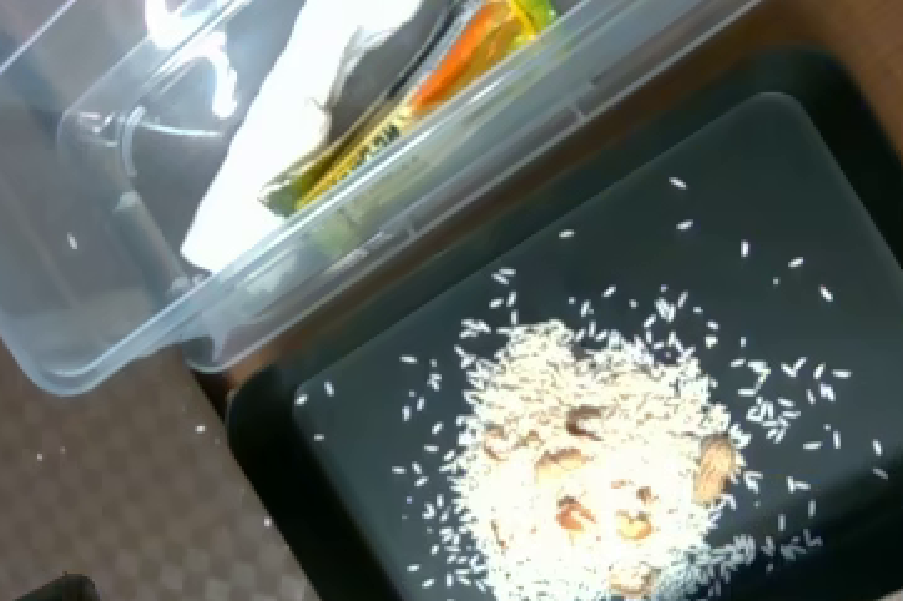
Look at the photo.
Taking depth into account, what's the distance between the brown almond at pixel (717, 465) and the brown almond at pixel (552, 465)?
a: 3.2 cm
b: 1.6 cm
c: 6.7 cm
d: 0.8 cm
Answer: c
